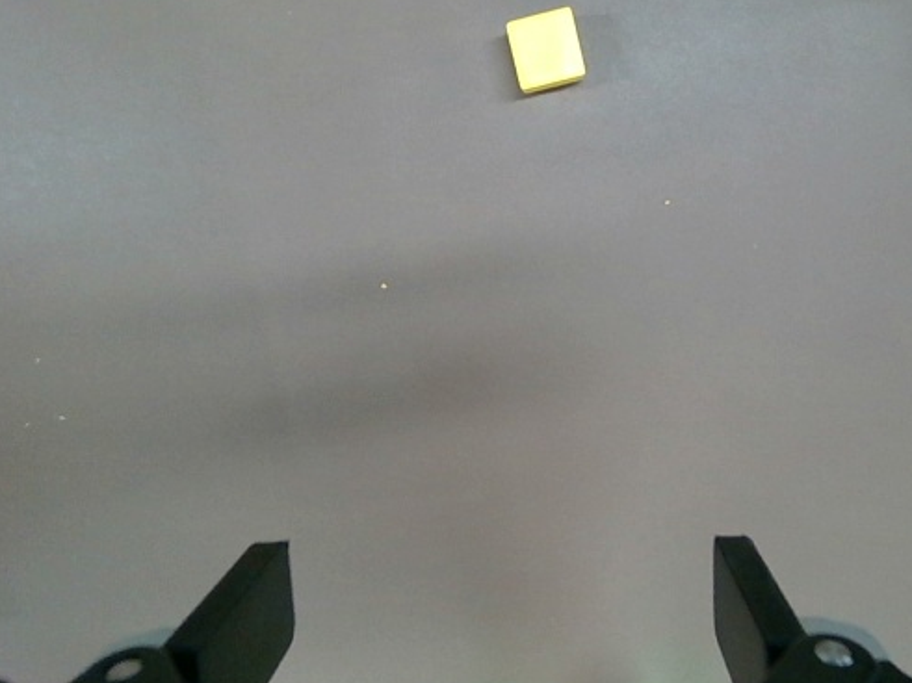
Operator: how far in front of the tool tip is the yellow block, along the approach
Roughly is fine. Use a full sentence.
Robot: In the gripper's forward direction, the gap from the tips to the yellow block measures 38 cm.
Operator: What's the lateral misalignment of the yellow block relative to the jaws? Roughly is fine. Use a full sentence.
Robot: Compared with the fingertips, the yellow block sits off to the side by 1 cm to the right.
